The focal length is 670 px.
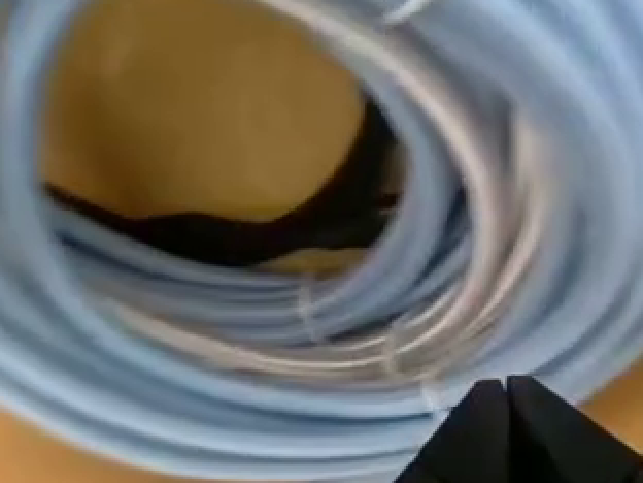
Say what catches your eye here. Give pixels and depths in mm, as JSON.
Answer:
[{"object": "coil", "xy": [186, 360], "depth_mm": 158}]

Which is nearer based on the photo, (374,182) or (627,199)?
(627,199)

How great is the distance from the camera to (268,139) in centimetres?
18.1

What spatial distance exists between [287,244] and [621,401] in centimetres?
9.5

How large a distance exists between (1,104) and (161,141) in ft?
0.192

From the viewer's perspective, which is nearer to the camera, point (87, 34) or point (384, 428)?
point (384, 428)

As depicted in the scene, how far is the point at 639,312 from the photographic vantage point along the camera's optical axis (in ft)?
0.404

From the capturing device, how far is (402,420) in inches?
6.10

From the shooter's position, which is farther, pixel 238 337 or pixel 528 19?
pixel 238 337

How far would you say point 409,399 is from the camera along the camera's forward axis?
0.498 ft

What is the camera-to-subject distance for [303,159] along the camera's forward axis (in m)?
0.181

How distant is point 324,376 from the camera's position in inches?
6.38

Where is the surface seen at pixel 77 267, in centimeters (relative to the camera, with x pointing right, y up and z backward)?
(-5.8, -0.7, -17.3)

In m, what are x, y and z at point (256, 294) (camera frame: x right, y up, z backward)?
(-0.016, -0.014, -0.174)

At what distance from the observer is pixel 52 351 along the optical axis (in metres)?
0.148

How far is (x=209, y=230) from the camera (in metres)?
0.192

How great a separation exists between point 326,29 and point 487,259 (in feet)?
0.183

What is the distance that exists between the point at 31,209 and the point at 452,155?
3.32 inches
